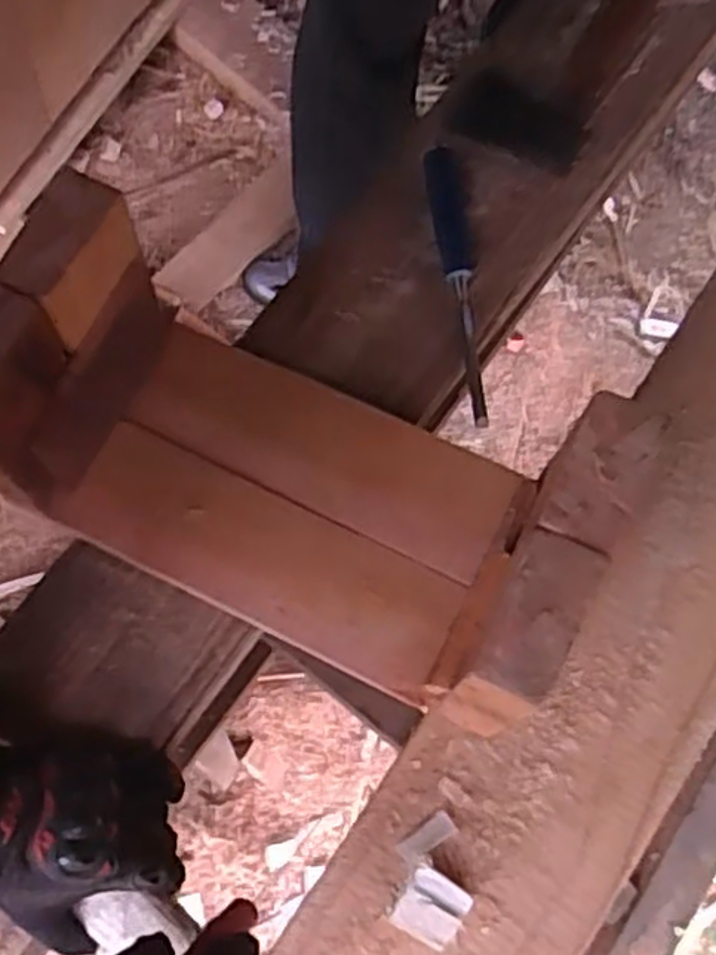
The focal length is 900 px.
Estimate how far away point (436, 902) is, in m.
0.586
